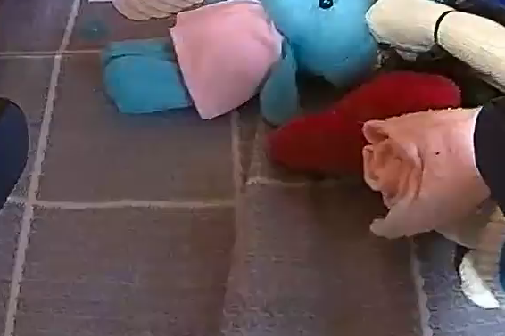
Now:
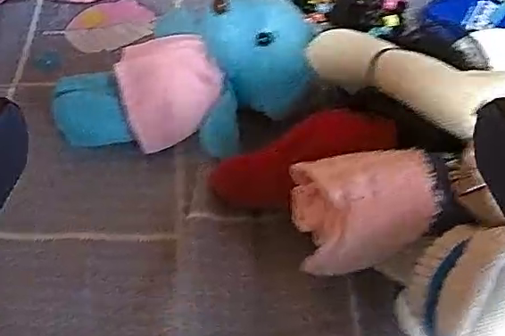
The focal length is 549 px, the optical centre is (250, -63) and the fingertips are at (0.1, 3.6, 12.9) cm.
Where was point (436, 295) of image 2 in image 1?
out of view
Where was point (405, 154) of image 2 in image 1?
[473, 113]
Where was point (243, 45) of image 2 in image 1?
[304, 8]
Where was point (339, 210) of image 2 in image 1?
[414, 167]
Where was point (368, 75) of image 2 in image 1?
[432, 36]
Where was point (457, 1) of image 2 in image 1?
out of view
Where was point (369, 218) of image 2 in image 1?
[440, 177]
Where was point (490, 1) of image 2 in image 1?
out of view
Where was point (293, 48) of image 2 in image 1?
[353, 12]
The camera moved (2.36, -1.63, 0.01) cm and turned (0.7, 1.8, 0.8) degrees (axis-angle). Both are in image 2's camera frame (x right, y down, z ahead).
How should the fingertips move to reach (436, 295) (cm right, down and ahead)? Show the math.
In image 1: out of view, so can't triangulate
Estimated depth ~ 15.5 cm
Right of the camera ~ 6.5 cm
Down from the camera ~ 12.6 cm
Offset = (right, down, depth) - fingertips = (6.5, 12.6, 15.5) - (0.1, 3.6, 12.9) = (6.4, 9.0, 2.6) cm
If I closed now, would that point be between the fingertips? no
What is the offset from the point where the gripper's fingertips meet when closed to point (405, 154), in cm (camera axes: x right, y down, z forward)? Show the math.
In image 1: (473, 113)
Lens distortion: too large to triangulate
Estimated depth ~ 20.7 cm
Right of the camera ~ 6.4 cm
Down from the camera ~ 9.0 cm
Offset = (right, down, depth) - fingertips = (6.4, 9.0, 20.7) - (0.1, 3.6, 12.9) = (6.3, 5.4, 7.8) cm
If I closed now, would that point be between the fingertips? no
